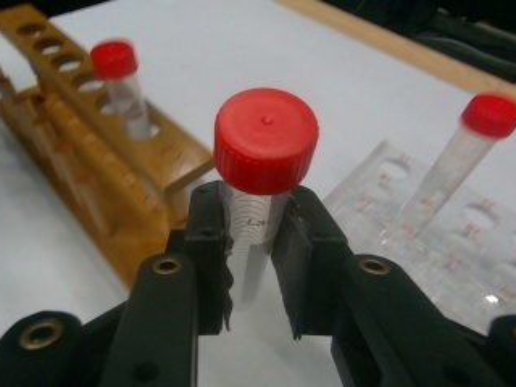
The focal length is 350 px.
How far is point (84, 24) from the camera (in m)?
0.452
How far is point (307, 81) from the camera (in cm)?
38.2
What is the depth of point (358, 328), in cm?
6.8
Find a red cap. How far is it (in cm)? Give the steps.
Pixel: (266, 124)
Endpoints: (266, 89), (266, 194)
Apparent size = 194 - 89 = 105 px
Actual size: about 1.8 cm
Distance = focal length * actual size / apparent size = 350 * 1.8 / 105 = 6.0 cm
